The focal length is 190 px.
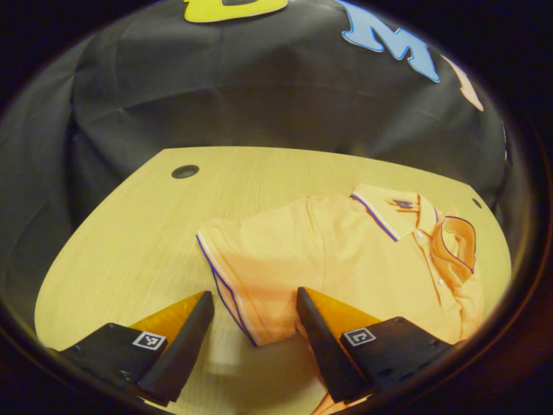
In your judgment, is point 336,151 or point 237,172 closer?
point 237,172

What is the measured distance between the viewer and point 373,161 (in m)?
0.434

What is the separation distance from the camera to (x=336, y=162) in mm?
400

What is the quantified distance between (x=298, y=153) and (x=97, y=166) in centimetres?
74.7

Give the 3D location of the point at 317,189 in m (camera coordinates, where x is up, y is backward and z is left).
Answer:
(0.033, -0.301, -0.068)

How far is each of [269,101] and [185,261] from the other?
1.318ft

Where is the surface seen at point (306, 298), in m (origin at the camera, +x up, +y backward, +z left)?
(-0.080, -0.128, -0.026)

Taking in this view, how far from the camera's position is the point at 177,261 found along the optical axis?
0.584 feet

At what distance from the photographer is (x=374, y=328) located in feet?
0.225

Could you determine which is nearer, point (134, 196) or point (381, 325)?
point (381, 325)

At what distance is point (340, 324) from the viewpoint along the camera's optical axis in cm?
8.6

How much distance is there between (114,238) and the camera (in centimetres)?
18.7

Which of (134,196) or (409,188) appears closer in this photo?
(134,196)

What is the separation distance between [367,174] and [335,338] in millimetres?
373

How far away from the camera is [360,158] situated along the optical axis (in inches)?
17.02

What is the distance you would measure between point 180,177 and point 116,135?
409 mm

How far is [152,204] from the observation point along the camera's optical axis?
9.85 inches
